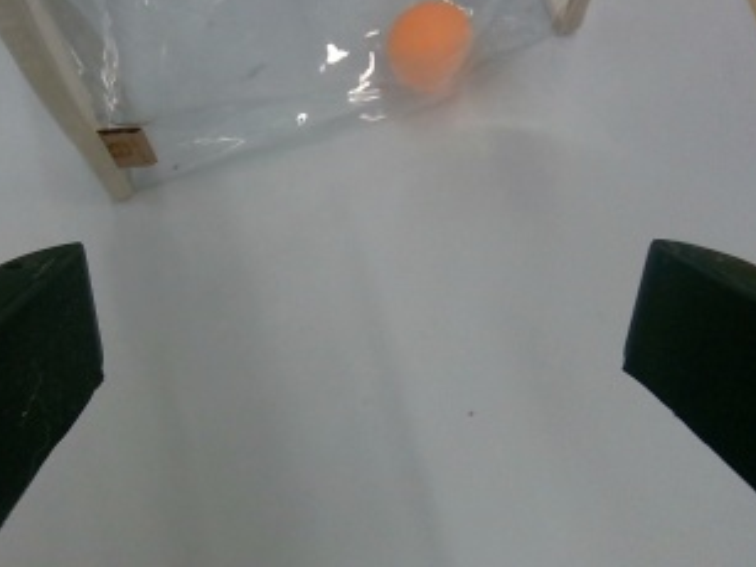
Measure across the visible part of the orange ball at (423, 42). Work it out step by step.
Real size ≈ 4.0 cm
Opposite edges: (393, 27), (463, 62)
Size in the image = √((463 - 393)² + (62 - 27)²) = 78 px
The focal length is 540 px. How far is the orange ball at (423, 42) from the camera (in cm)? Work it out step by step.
Depth = focal length · real size / size in the image = 540 · 4.0 / 78 = 27.7 cm
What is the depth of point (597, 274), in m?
0.26
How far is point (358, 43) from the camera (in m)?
0.28
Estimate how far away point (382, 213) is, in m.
0.27
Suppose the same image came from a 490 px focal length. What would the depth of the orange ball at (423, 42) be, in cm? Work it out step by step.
Depth = focal length · real size / size in the image = 490 · 4.0 / 78 = 25.1 cm
